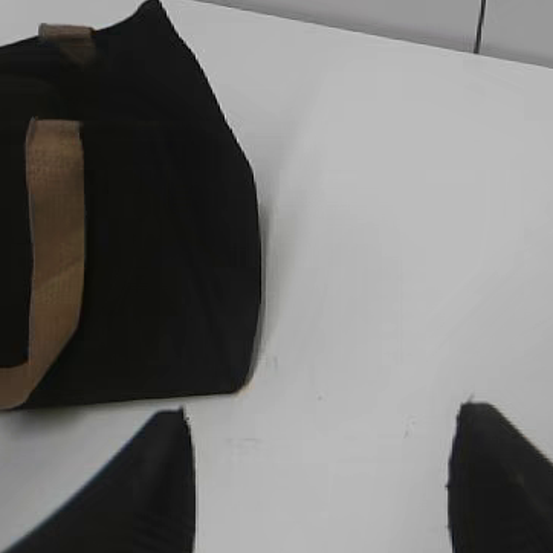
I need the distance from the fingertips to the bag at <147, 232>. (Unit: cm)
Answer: Around 27.7 centimeters.
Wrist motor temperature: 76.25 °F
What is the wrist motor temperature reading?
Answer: The wrist motor temperature is 76.25 °F.
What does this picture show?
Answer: A fabric object with strap handles stands on a pale, flat surface, with two dark gripper fingers visible at the bottom of the view.
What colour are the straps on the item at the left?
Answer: The straps are brown or tan.
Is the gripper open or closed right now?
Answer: The gripper is open.
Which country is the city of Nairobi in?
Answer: Nairobi is in Kenya.
